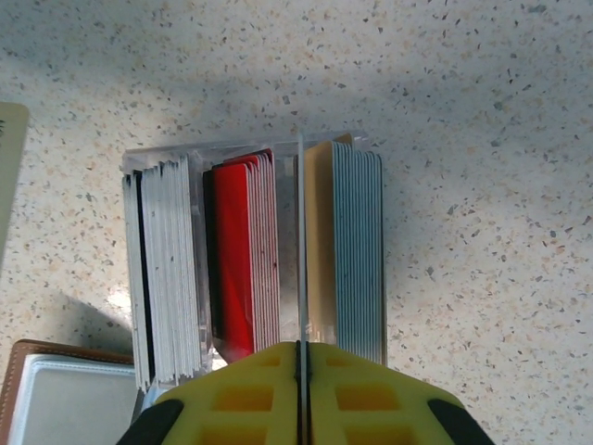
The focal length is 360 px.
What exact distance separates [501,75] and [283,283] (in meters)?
0.143

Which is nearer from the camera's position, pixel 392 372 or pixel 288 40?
pixel 392 372

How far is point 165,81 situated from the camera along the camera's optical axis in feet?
0.626

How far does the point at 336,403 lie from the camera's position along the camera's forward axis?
62mm

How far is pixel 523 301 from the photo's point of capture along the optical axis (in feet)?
0.577

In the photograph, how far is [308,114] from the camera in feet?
0.596

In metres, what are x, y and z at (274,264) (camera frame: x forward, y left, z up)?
(0.129, 0.008, -0.014)

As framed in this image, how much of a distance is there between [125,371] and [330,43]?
7.94 inches

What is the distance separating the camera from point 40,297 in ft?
0.708

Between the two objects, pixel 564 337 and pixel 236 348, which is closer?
pixel 236 348

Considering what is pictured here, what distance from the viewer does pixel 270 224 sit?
12.7 centimetres

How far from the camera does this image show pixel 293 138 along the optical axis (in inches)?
7.23

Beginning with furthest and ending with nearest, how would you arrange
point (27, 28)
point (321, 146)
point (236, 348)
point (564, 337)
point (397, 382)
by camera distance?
point (27, 28) → point (564, 337) → point (236, 348) → point (321, 146) → point (397, 382)

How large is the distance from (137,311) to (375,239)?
0.097m

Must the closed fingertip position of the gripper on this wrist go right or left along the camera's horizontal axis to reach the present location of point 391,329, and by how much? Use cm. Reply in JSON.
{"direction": "right", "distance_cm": 4.7}

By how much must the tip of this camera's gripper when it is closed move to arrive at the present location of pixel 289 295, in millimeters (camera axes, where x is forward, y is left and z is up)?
(92, 6, 0)

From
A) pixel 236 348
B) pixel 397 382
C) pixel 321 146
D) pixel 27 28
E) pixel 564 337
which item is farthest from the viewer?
pixel 27 28

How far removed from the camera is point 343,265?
0.105 m

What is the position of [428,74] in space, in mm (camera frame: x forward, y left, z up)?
(171, -62, 72)

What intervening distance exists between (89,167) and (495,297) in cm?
22.6

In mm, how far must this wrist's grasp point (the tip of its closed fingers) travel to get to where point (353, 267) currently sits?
30

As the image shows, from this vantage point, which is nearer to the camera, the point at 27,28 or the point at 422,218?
the point at 422,218

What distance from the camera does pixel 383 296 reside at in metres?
0.105

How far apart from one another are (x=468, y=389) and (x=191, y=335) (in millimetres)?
142

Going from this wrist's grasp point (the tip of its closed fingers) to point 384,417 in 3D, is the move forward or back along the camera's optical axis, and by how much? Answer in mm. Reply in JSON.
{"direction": "back", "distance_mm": 36}

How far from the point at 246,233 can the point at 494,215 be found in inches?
4.79

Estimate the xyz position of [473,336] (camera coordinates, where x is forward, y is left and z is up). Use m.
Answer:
(0.181, -0.088, -0.056)
